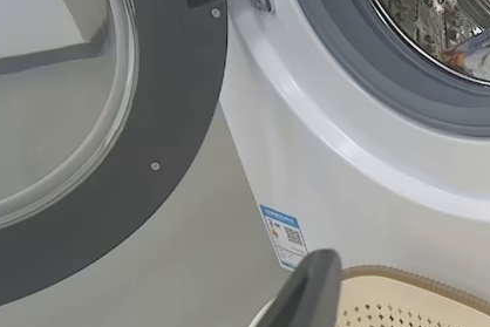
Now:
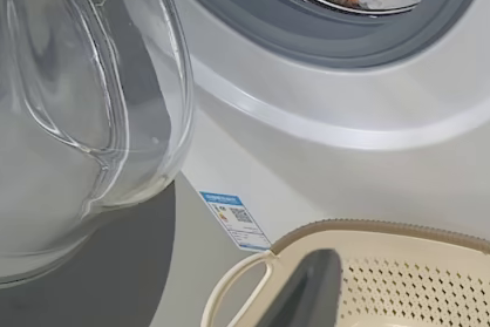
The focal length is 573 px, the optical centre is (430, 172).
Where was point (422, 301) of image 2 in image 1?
out of view
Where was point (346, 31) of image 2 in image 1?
[446, 92]
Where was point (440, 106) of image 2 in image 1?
out of view
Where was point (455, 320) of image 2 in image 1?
out of view
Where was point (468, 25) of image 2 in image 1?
out of view
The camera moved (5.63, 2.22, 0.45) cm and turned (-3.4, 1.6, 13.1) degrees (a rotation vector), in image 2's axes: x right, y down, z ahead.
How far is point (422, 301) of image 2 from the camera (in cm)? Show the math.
Same point in image 1: out of view, so can't triangulate
Depth by eye: about 59.2 cm
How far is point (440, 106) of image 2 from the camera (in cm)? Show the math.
Same point in image 1: out of view, so can't triangulate
Depth by eye: about 47.4 cm
